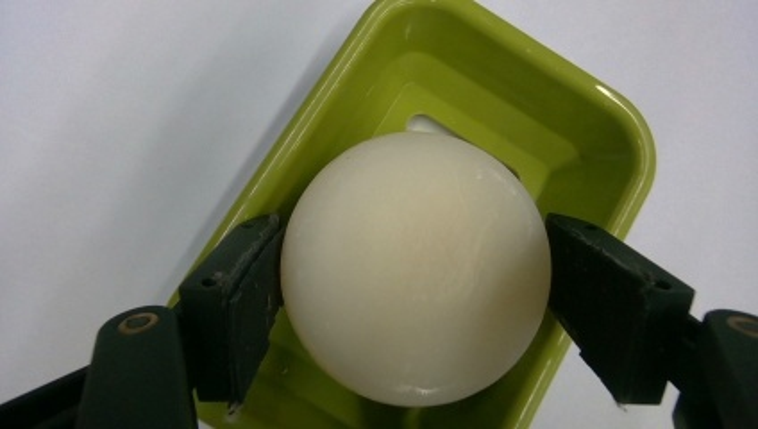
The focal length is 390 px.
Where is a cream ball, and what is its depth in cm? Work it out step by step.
Position in the image: (417, 252)
Endpoints: (415, 133), (415, 404)
Apparent span = 404 − 133 = 271 px
True span ≈ 5.5 cm
Depth = focal length × true span / apparent span = 390 × 5.5 / 271 = 7.9 cm
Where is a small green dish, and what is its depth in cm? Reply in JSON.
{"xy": [435, 67], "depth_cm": 12.6}
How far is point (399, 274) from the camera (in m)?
0.076
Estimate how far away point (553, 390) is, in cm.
13.6
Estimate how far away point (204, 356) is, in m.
0.066
